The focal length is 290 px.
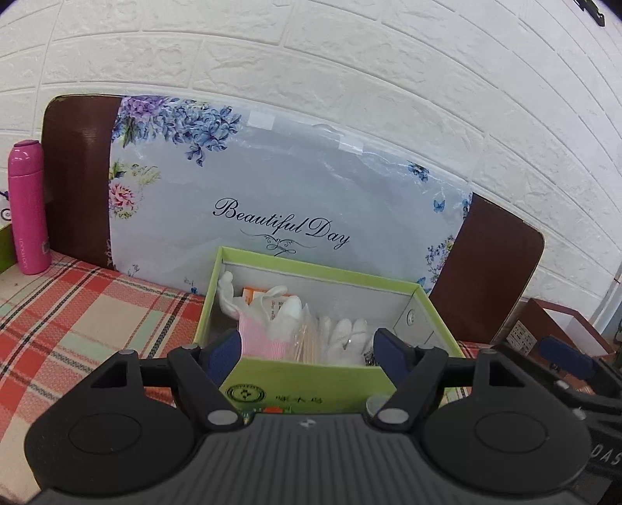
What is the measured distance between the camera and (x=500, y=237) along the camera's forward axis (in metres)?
0.376

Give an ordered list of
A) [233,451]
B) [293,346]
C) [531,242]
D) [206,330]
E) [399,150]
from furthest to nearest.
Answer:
[531,242] > [399,150] > [293,346] > [206,330] > [233,451]

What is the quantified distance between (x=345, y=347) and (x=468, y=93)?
1.263ft

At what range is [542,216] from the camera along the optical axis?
1.258ft

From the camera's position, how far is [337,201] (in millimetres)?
342

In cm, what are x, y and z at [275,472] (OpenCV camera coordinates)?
(-0.6, 3.9, 4.3)

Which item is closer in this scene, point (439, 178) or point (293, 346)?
point (293, 346)

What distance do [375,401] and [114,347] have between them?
11.13 inches

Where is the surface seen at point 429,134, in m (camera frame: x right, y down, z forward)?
(0.161, -0.168, 0.327)

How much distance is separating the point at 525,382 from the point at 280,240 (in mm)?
322

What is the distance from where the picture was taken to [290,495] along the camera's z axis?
0.038 meters

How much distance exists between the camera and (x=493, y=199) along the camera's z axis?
0.370 metres

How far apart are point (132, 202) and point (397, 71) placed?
0.377 metres

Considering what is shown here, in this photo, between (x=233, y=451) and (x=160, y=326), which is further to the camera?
(x=160, y=326)

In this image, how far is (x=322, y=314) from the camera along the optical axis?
395 mm

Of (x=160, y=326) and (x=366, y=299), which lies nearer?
(x=160, y=326)

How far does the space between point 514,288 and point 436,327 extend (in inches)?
9.22

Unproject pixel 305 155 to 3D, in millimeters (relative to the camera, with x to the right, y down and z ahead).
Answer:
(-2, -123, 316)

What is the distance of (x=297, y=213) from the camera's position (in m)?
0.346

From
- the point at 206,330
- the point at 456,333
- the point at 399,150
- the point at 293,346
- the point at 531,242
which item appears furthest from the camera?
the point at 456,333

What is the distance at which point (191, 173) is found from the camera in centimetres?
31.5

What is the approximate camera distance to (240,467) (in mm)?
44

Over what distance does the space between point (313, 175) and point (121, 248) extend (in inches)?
11.34
